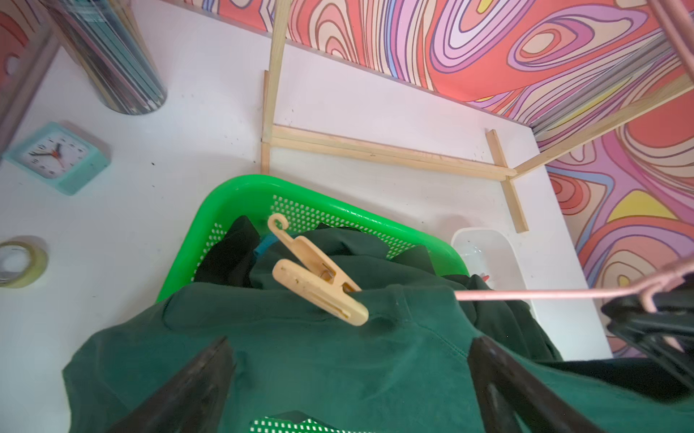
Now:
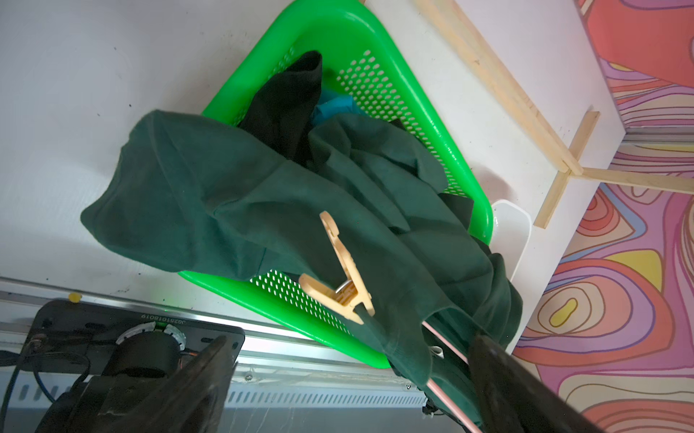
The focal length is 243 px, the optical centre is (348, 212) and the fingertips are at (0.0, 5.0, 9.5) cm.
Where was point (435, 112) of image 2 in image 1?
[348, 204]
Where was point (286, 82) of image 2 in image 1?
[222, 247]
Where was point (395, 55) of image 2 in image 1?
[293, 187]
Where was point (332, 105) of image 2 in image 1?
[264, 243]
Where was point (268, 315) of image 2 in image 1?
out of view
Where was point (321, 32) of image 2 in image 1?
[237, 202]
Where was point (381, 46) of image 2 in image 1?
[280, 187]
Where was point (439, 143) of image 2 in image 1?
[365, 221]
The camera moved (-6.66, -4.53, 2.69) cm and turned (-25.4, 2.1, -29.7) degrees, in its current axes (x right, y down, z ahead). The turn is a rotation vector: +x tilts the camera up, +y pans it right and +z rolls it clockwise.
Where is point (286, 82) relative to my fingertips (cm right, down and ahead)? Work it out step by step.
In image 1: (222, 247)
Lens distortion: small
With the camera's turn undone = (222, 247) rotated by (25.4, -2.1, 29.7) degrees = (226, 61)
Disparity in x = 226 − 286 = -60 px
Pixels from centre = 226 − 348 = -122 px
Depth = (focal length × move right − pixels from centre × move ahead) ÷ disparity = (243 × (-6.66) − (-122) × 2.69) ÷ (-60) = (-1618.38 − (-328.18)) ÷ (-60) = -1290.2 ÷ (-60) = 21.5 cm
Right of the camera ≈ -5.5 cm
Down from the camera ≈ -10.9 cm
Offset = (right, down, depth) − fingertips = (-5.5, -10.9, 21.5) − (0.0, 5.0, 9.5) = (-5.5, -15.9, 12.0) cm
Would closing now pinch that exact spot? no
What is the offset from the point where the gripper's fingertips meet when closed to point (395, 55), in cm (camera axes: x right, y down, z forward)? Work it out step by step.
In image 1: (293, 187)
Lens distortion: small
With the camera's turn undone = (293, 187) rotated by (25.4, -2.1, 29.7) degrees = (327, 35)
Disparity in x = 327 − 395 = -68 px
Pixels from centre = 327 − 348 = -21 px
Depth = (focal length × move right − pixels from centre × move ahead) ÷ disparity = (243 × (-6.66) − (-21) × 2.69) ÷ (-68) = (-1618.38 − (-56.49)) ÷ (-68) = -1561.89 ÷ (-68) = 23.0 cm
Right of the camera ≈ 4.5 cm
Down from the camera ≈ -14.1 cm
Offset = (right, down, depth) − fingertips = (4.5, -14.1, 23.0) − (0.0, 5.0, 9.5) = (4.5, -19.1, 13.5) cm
Would closing now pinch that exact spot? no
